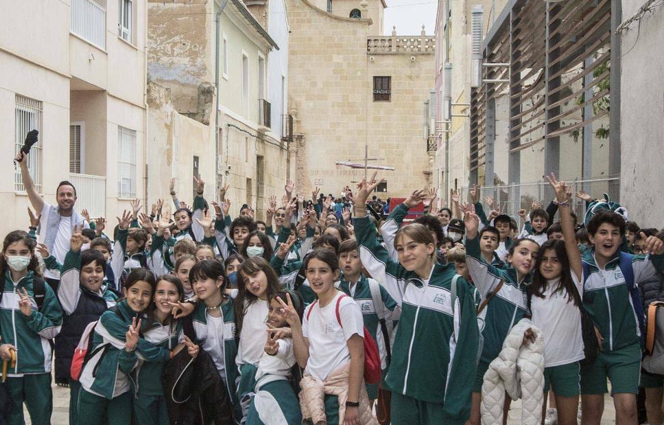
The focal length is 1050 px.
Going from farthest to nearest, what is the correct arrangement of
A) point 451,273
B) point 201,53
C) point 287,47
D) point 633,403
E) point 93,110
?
point 287,47, point 201,53, point 93,110, point 633,403, point 451,273

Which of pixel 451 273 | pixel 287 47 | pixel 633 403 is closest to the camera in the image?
pixel 451 273

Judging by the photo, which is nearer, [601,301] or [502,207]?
[601,301]

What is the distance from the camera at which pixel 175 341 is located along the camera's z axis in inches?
256

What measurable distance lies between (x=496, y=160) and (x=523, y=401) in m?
17.8

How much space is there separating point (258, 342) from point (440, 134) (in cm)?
3591

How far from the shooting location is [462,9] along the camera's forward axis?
31.6m

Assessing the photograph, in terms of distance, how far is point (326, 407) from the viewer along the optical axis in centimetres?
564

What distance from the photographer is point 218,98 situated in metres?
29.1

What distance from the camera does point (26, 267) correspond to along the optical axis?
6.75 meters

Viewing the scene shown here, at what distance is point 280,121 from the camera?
44.1 meters

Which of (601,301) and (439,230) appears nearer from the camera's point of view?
(601,301)

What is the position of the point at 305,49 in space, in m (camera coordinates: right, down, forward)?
(-1.25, -7.46, 48.62)

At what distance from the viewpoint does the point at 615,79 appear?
41.1 feet

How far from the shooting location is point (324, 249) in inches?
235

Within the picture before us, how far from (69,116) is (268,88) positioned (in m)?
21.5

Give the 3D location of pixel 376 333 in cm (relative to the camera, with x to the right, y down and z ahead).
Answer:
(31, 86, 750)

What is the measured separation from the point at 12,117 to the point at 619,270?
1025 centimetres

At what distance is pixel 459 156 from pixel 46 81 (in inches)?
745

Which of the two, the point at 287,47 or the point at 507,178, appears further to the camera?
the point at 287,47

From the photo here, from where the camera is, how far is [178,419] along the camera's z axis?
6327 millimetres

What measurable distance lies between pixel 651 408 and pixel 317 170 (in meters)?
40.9

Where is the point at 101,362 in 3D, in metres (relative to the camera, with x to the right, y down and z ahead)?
(-1.43, 0.93, 6.40)
